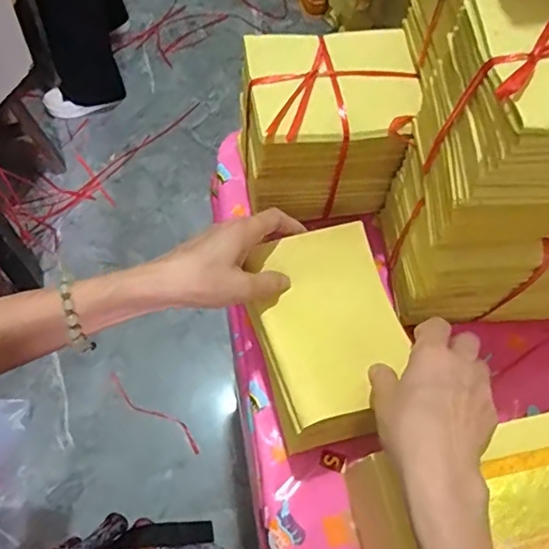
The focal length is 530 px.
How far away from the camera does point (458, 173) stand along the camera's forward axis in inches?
13.84

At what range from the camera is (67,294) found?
0.357m

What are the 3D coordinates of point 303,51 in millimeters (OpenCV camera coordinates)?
(25, -193, 457)

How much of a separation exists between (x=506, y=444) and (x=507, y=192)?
170mm

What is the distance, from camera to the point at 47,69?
56.29 inches

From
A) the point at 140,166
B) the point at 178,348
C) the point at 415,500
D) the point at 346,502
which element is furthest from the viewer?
the point at 140,166

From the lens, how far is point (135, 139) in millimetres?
1477

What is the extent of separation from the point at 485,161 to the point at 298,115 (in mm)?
168

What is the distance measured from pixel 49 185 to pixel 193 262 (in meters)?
1.151

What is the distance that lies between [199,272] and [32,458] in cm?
95.3

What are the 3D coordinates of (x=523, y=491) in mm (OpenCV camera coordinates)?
(163, 142, 344)

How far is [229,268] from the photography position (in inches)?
15.62

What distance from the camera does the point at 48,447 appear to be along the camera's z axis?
1131 mm

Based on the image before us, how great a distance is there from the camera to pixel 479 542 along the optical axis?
0.282 metres

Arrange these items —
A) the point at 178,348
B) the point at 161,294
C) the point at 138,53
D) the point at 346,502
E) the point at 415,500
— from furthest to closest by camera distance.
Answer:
1. the point at 138,53
2. the point at 178,348
3. the point at 346,502
4. the point at 161,294
5. the point at 415,500

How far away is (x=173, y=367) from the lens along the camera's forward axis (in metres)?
1.225

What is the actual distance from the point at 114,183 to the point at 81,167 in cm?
10.6

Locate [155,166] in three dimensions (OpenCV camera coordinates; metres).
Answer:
(-0.332, -0.301, 1.467)

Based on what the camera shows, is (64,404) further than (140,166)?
No

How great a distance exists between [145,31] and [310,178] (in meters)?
1.434

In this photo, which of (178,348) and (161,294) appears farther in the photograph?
(178,348)

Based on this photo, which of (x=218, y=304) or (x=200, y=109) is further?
(x=200, y=109)

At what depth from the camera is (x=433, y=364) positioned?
343 mm
